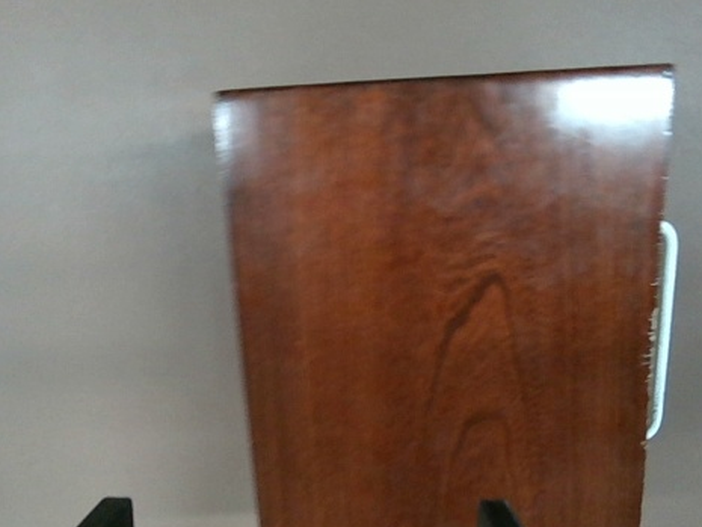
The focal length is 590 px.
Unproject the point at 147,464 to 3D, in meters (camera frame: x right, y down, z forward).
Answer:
(-0.219, 0.216, 0.610)

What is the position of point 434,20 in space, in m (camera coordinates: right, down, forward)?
(0.073, -0.213, 0.533)

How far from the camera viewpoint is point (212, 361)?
1.933 ft

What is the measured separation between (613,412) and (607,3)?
1.193 feet

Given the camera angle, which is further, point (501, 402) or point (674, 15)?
point (674, 15)

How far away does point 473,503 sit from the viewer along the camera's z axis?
37.8 cm

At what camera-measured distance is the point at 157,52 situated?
1.777 ft

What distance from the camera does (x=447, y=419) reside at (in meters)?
0.369

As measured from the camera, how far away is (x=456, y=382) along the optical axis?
0.365m

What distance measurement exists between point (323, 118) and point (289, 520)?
10.30 inches

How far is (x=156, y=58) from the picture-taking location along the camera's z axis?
54.3 centimetres

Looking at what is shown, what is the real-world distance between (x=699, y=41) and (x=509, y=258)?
33.8cm

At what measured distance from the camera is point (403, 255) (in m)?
0.352

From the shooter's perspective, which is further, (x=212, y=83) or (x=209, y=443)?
(x=209, y=443)

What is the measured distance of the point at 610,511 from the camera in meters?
0.376

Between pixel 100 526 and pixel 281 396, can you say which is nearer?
pixel 100 526

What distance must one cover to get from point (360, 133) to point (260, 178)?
0.208 feet

